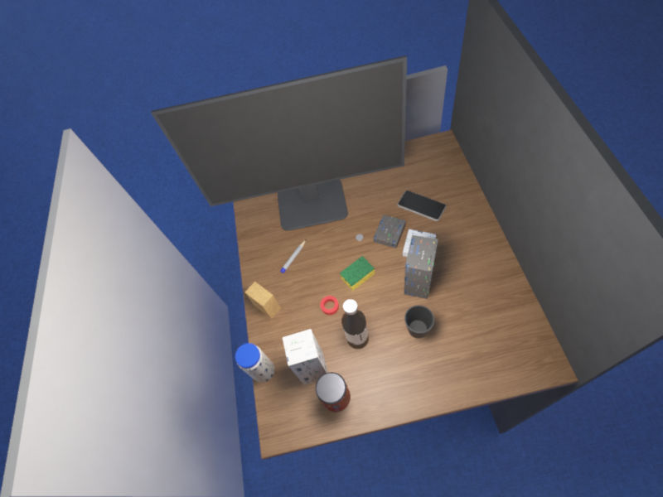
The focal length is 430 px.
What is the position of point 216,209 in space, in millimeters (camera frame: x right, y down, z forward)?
(-712, -239, 2653)

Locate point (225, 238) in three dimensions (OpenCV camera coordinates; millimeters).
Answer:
(-627, -61, 2537)

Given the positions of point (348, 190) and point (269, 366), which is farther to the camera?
point (348, 190)

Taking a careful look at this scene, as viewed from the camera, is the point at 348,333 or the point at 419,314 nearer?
the point at 348,333

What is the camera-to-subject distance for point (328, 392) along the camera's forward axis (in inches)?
39.12

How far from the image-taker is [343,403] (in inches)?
40.33

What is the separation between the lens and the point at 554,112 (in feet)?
2.834

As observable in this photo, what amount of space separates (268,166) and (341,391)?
0.642m

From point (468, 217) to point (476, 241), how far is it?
0.285 feet

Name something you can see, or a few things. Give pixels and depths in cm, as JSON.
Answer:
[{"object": "box", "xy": [263, 300], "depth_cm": 114.9}, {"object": "can", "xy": [332, 392], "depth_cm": 99.2}, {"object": "cup", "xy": [418, 320], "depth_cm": 116.0}]

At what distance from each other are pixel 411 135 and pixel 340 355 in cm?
94.7

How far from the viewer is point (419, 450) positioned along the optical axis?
1.844 m

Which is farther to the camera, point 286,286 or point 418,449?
point 418,449

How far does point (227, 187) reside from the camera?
4.155ft

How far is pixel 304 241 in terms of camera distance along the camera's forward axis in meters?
1.330

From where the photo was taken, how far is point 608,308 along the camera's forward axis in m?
0.844

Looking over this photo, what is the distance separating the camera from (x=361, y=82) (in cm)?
102.5

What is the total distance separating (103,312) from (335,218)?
27.86 inches
